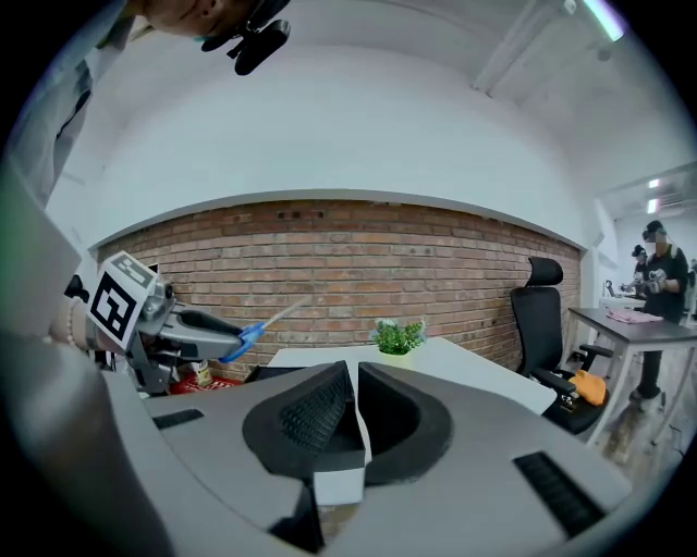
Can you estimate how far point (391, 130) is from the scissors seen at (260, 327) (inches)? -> Approx. 39.7 inches.
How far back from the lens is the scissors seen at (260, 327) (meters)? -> Approx. 0.209 meters.
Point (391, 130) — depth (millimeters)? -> Approx. 665 millimeters.
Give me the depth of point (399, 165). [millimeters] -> Approx. 661 millimeters.
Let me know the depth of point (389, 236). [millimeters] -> Approx. 796 millimeters.
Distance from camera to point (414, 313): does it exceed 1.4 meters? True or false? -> False.
